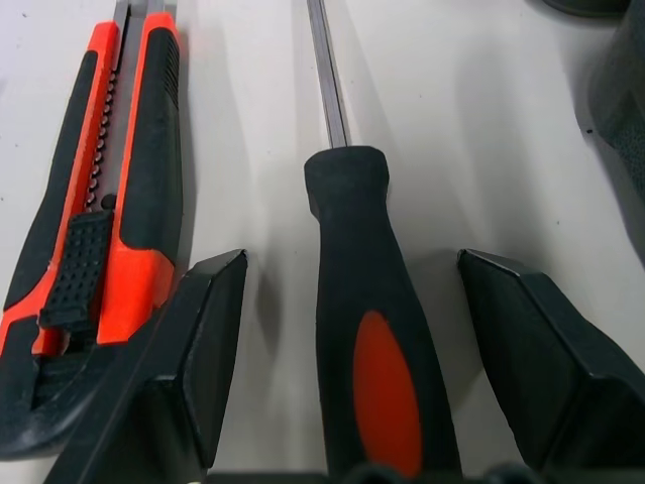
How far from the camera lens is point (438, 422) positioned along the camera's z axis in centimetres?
7.2

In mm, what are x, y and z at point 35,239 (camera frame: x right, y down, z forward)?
(-71, -1, 97)

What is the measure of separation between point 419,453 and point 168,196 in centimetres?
8.4

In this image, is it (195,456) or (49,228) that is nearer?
(195,456)

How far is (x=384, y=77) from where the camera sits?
0.13 metres

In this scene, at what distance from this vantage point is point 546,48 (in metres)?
0.13

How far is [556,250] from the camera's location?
0.10 m

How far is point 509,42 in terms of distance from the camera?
13.4 centimetres

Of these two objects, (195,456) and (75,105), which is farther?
(75,105)

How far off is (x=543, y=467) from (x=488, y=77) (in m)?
0.11

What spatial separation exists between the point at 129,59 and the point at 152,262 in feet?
0.28

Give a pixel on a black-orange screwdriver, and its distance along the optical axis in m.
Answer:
[367, 353], 0.076 m

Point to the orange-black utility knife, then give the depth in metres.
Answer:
(101, 232), 0.095 metres

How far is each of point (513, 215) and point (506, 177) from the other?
1.2 centimetres

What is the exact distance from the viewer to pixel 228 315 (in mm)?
86

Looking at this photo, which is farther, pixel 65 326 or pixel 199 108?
pixel 199 108

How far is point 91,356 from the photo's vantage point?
0.270 ft

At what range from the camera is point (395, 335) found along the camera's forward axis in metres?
0.08

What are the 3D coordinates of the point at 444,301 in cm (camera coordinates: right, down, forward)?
(3.1, 1.5, 10.0)
